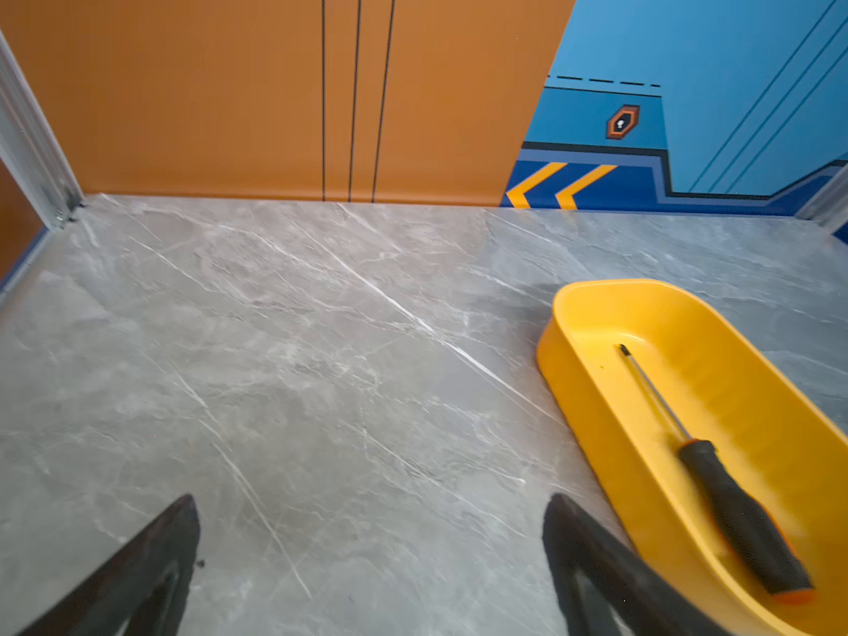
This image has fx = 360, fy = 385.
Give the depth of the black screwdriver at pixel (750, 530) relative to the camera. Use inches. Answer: 10.0 inches from the camera.
